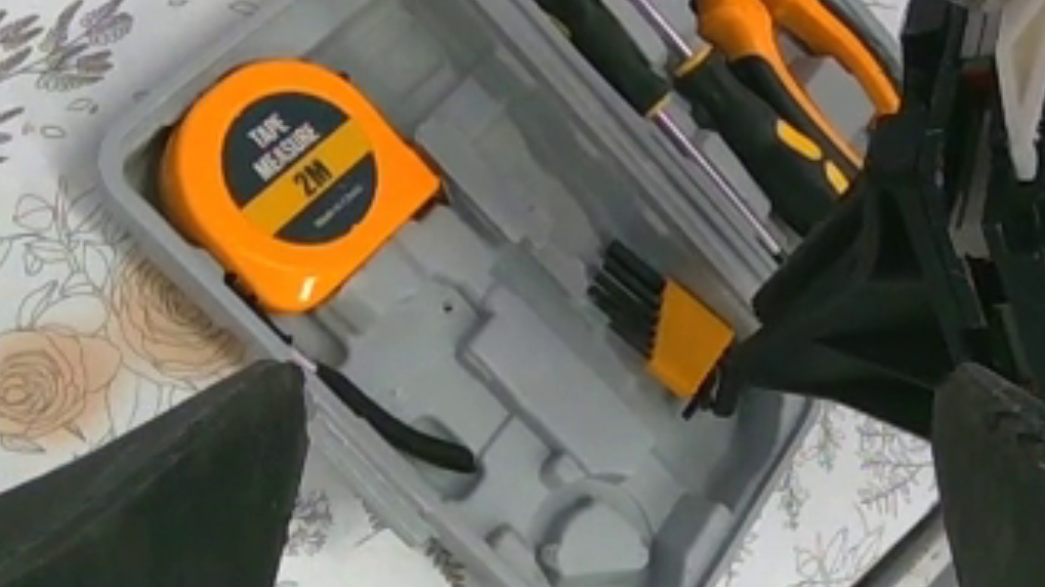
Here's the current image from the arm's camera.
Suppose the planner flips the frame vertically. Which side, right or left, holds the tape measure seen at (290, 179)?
Left.
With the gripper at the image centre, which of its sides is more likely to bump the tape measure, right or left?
Left.
